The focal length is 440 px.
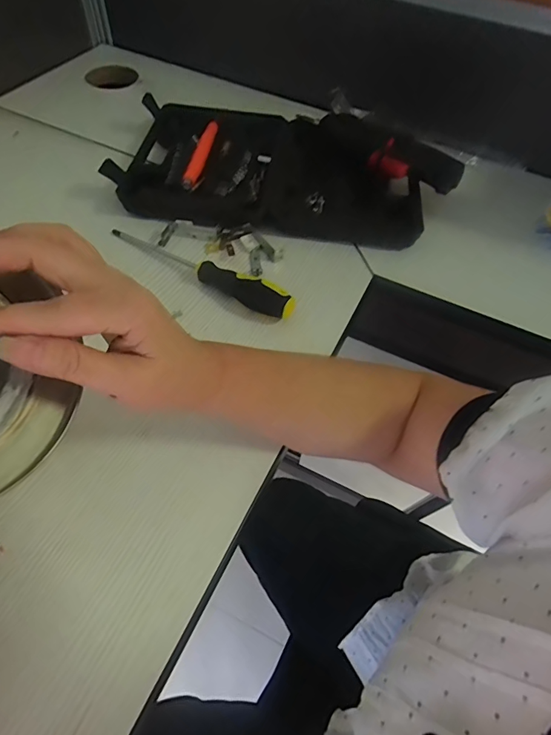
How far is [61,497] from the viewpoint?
0.32 m

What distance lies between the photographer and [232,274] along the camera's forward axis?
42.5 centimetres

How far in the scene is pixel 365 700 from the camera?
271 mm

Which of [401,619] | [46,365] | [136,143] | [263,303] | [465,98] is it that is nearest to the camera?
[46,365]

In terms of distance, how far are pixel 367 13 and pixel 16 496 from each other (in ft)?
2.36

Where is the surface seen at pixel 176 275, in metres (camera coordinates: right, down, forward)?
(-0.103, -0.096, 0.455)

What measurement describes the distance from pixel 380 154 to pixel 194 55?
0.76 metres

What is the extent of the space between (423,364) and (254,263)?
0.899ft

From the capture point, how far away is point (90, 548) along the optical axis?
0.31 metres

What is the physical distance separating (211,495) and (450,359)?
1.190 ft

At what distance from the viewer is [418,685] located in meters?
0.25

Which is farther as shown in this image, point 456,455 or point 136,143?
point 136,143

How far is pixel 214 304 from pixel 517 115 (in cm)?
56.2

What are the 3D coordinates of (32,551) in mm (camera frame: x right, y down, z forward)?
(-165, 126, 297)

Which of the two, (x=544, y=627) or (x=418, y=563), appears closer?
(x=544, y=627)

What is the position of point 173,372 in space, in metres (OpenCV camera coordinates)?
(-0.054, 0.003, 0.232)

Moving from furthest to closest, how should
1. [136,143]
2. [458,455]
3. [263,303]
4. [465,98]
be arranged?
[465,98]
[136,143]
[263,303]
[458,455]

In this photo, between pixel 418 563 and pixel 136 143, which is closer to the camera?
pixel 418 563

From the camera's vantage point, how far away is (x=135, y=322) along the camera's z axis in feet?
0.71

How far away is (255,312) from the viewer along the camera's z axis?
421 millimetres

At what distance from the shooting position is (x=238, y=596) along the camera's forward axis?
3.086 feet

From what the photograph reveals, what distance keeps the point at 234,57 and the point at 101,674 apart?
1072mm

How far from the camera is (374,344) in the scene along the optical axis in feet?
1.96
